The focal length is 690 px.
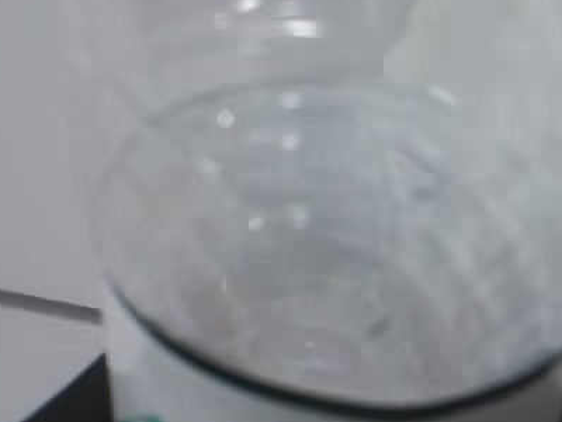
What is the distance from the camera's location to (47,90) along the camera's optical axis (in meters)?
0.322

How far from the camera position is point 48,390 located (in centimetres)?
35.5

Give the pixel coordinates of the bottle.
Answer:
[344, 211]

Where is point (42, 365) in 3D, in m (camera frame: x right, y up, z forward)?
(-0.116, -0.075, 0.352)

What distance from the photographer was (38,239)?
33.8cm

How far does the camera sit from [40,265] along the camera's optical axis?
1.118 ft

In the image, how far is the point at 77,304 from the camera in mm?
349

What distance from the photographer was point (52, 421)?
0.288 feet

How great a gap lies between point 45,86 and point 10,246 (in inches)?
3.05

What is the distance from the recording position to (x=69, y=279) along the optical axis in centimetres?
34.5

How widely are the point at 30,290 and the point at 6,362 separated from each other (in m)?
0.037

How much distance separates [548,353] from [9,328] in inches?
9.66

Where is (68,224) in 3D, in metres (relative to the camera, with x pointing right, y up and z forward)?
(-0.101, -0.006, 0.338)

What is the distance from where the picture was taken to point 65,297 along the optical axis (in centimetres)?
34.7
